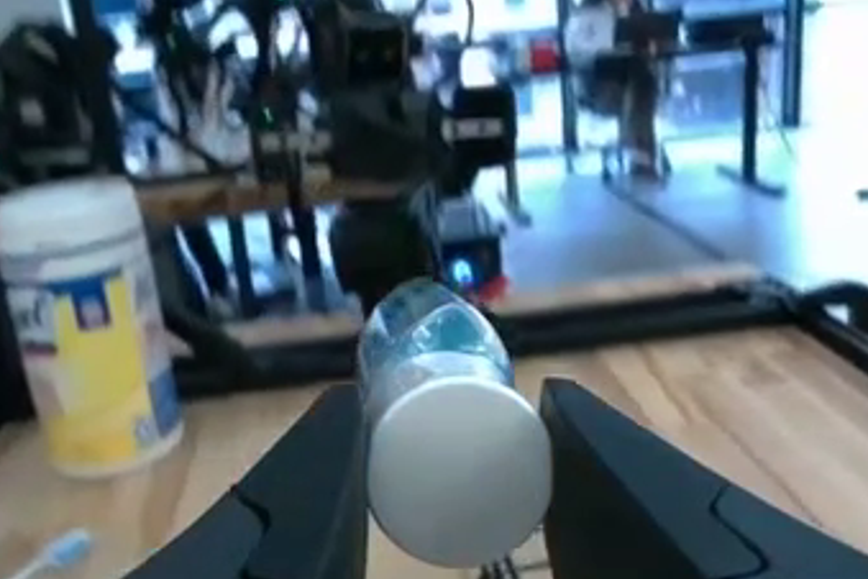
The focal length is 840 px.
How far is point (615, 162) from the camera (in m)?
4.499
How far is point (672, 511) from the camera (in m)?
0.070
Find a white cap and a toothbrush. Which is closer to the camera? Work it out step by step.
White cap: at (457, 441), depth: about 9.5 cm
Toothbrush: at (65, 552), depth: about 53.0 cm
Comparison: 9.5 < 53.0
Answer: white cap
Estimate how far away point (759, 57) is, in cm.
432.4
